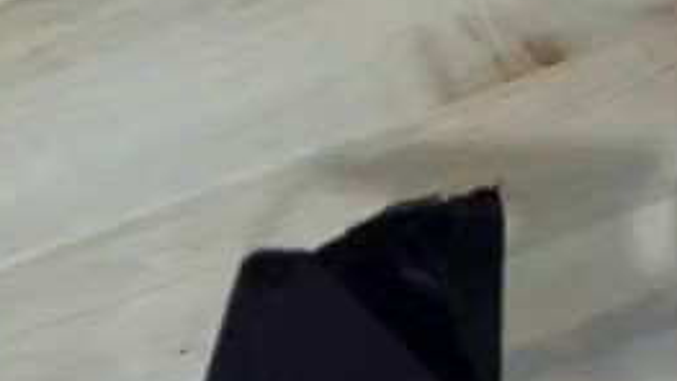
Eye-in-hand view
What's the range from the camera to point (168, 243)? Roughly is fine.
21 inches.

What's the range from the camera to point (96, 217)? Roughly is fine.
21 inches.

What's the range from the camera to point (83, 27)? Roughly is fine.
21 inches.

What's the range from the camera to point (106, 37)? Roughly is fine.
21 inches.

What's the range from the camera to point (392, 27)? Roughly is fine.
20 inches.

